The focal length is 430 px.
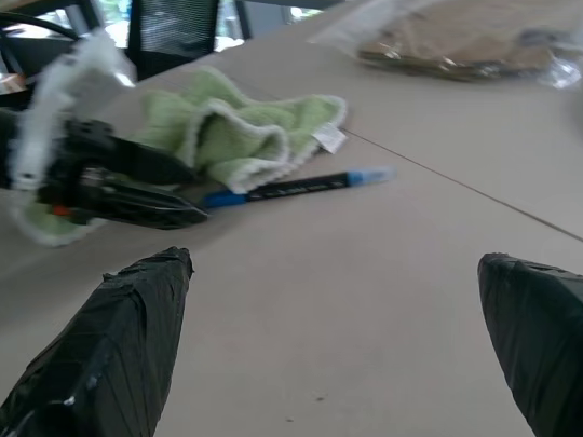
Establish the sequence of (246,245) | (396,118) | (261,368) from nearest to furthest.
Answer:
(261,368) < (246,245) < (396,118)

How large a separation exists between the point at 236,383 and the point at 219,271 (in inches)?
3.24

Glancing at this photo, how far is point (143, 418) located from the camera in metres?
0.070

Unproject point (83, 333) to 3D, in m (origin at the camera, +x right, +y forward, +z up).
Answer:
(-0.031, 0.062, -0.017)

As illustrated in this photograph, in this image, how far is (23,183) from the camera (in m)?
0.241

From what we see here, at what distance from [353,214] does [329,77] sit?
24.4 cm

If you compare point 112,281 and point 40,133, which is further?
point 40,133

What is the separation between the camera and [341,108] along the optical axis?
1.259 ft

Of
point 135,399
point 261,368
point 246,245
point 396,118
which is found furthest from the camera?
point 396,118

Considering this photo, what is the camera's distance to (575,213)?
256mm

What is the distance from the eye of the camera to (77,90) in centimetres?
24.8

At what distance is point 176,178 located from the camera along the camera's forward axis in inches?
12.40

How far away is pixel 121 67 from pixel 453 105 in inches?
11.03

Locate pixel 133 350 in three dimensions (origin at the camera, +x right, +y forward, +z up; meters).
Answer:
(-0.025, 0.066, -0.021)

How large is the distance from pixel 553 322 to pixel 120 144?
10.60 inches

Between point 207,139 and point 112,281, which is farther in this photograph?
point 207,139

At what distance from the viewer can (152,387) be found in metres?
0.074

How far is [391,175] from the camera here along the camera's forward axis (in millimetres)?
321

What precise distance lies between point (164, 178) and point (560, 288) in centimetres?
27.6

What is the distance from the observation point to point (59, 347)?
0.060 m

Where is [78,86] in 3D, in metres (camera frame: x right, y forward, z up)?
(-0.124, 0.248, 0.077)

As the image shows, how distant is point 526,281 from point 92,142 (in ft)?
0.826

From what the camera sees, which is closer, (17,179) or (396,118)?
(17,179)
